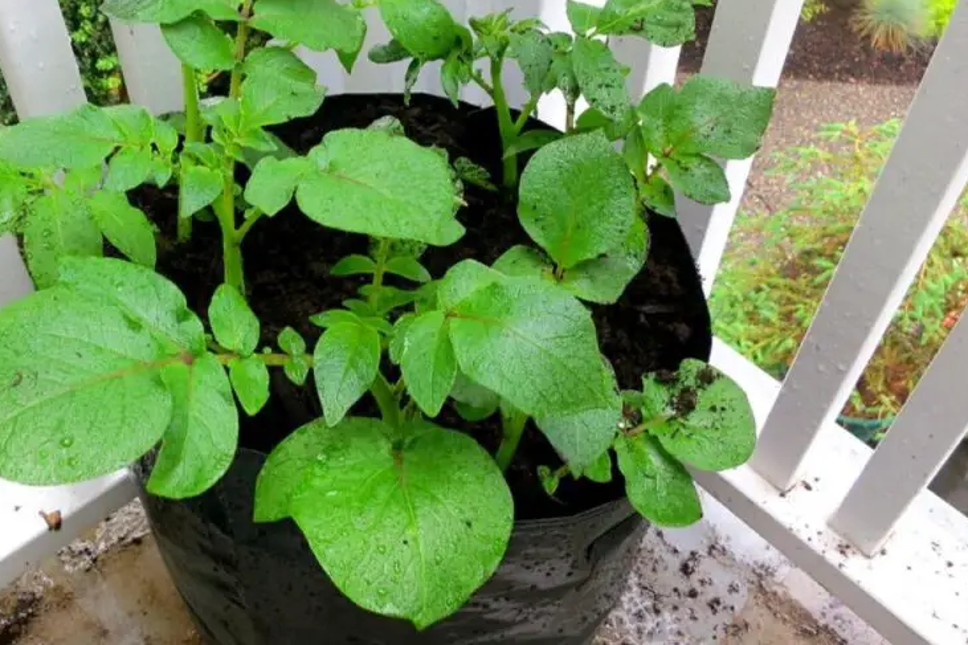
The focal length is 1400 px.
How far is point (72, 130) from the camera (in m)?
0.74
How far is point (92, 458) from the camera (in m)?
0.65
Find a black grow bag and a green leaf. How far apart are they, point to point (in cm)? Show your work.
Black grow bag: at (315, 612), depth: about 85.1 cm
Green leaf: at (396, 507), depth: about 71.2 cm
Difference in the image plane: about 9.9 cm
Depth difference = 85.1 - 71.2 = 13.9 cm
Straight-line distance = sqrt(difference in the image plane^2 + depth difference^2) = sqrt(9.9^2 + 13.9^2) = 17.1 cm
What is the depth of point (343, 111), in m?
0.99
